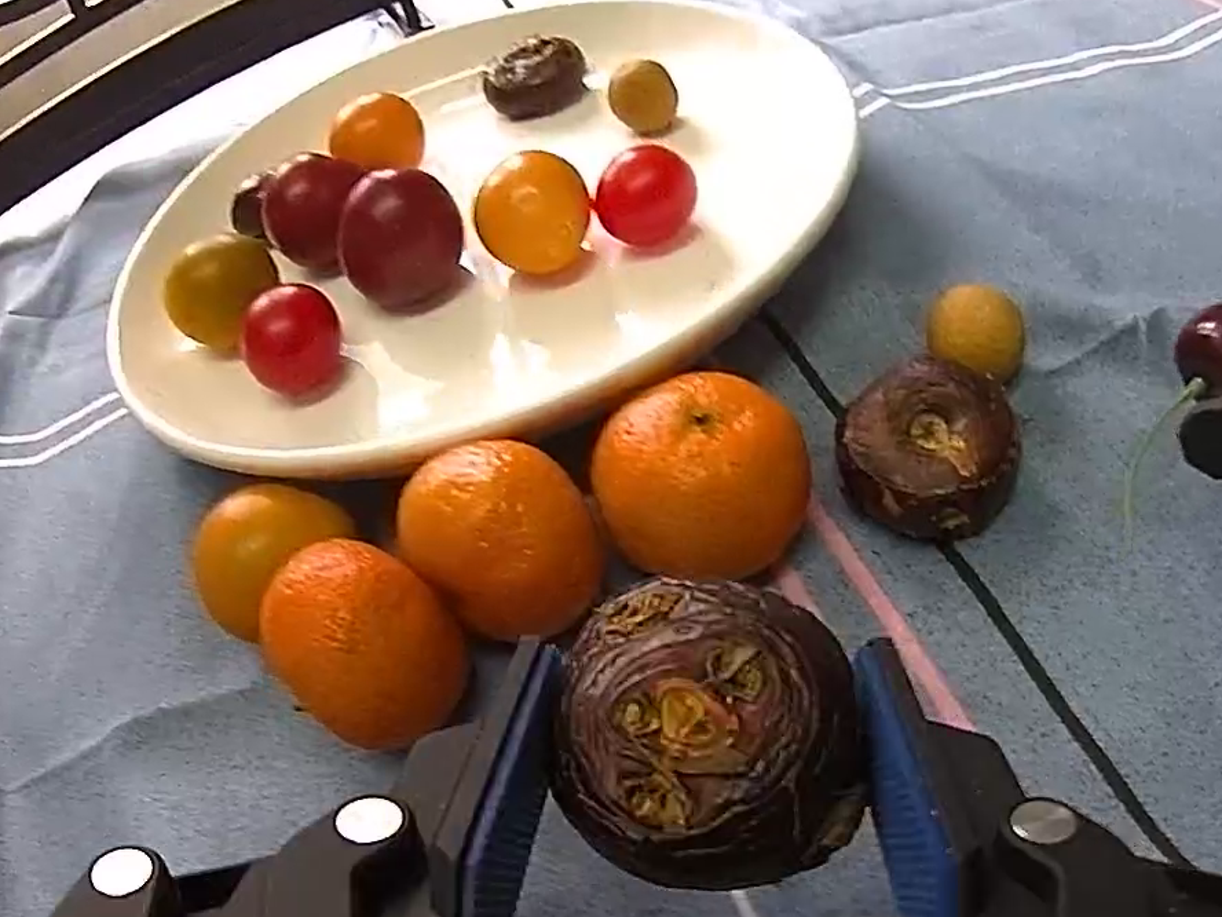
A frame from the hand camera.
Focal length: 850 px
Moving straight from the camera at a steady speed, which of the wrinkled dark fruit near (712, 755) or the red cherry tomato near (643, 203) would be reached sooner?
The wrinkled dark fruit
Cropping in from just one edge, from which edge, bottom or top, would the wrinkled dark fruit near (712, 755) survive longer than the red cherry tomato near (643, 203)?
Top
